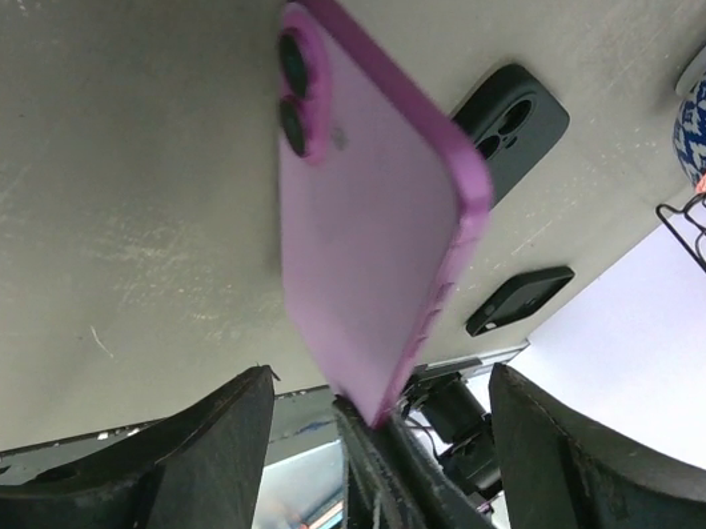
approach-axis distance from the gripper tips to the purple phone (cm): 0.8
